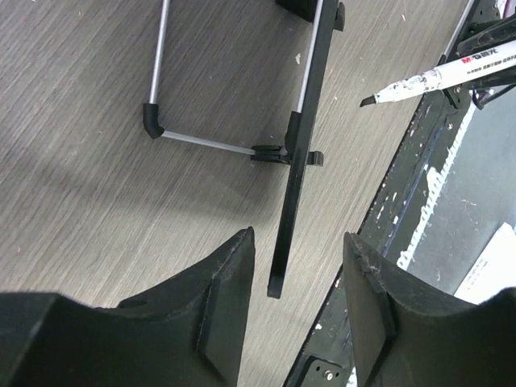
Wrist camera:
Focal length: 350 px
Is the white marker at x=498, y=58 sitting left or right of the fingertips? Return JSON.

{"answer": "right"}

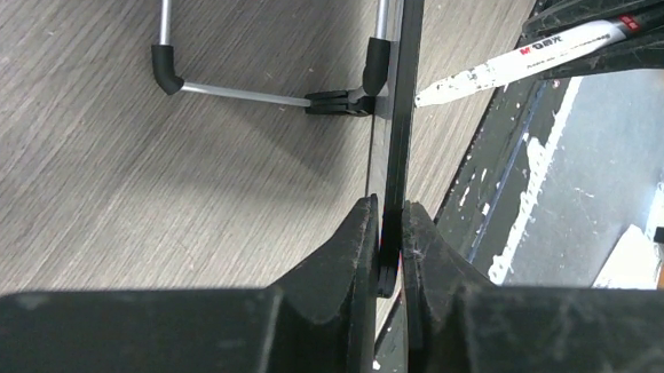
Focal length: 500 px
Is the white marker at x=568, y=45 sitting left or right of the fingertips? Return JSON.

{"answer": "right"}

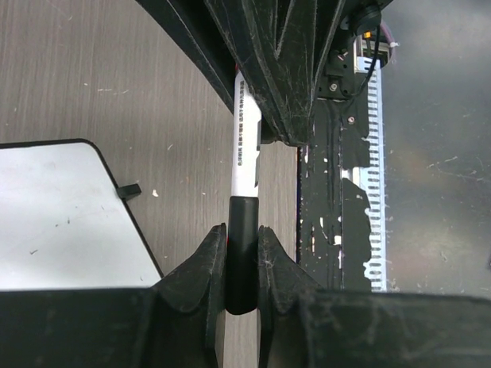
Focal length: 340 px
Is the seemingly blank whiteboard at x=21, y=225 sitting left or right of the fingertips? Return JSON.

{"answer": "left"}

